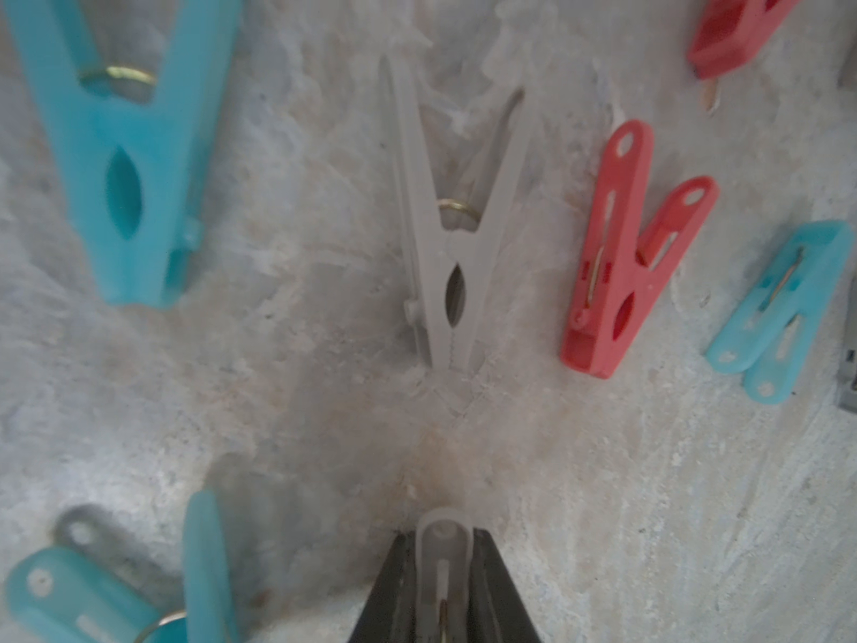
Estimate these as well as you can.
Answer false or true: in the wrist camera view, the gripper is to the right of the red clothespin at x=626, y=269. false
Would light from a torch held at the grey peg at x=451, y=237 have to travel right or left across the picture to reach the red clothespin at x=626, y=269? right
